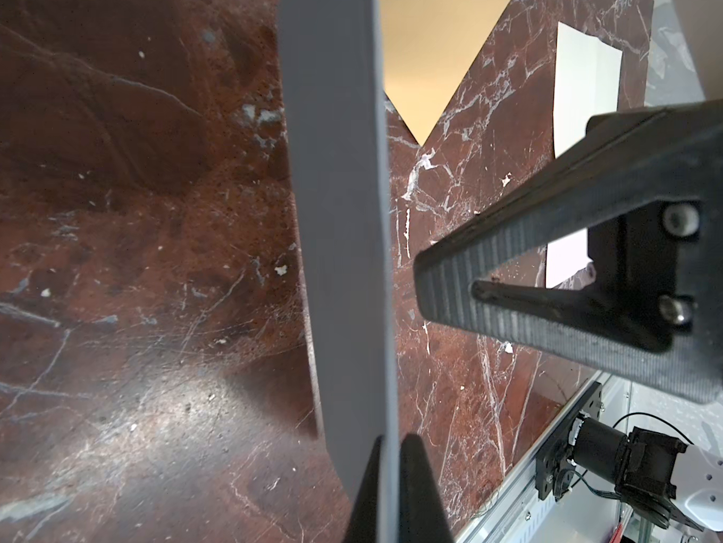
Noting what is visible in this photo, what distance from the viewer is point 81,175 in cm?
14.0

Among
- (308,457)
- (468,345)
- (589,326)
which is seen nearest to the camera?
(589,326)

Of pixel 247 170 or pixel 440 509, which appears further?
pixel 247 170

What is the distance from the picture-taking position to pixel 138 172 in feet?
0.489

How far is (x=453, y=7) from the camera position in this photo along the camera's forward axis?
231 mm

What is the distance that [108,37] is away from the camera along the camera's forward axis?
136 mm

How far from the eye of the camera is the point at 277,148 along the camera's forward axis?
0.179 meters

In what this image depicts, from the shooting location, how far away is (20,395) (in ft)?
0.468

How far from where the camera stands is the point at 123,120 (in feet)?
0.470

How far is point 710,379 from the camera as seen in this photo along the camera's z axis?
0.261 ft

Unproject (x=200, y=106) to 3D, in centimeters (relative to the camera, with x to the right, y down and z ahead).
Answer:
(-6.7, -6.6, 15.7)

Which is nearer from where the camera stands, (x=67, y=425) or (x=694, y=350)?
(x=694, y=350)

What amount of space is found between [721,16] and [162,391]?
229mm

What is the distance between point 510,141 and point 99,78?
11.12 inches

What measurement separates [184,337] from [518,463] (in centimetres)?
40.2

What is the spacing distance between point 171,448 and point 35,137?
12.8cm

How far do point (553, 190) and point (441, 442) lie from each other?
27.6 cm

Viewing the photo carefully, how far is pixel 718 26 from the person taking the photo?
0.268 feet

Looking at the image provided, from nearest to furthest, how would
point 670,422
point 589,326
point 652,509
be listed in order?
point 589,326 → point 652,509 → point 670,422

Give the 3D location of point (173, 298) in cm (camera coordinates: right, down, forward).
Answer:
(-8.0, 1.0, 16.5)

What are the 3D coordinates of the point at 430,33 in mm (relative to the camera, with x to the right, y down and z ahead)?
(46, -146, 223)

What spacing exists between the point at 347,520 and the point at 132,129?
0.819 feet

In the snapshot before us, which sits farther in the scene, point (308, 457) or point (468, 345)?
point (468, 345)
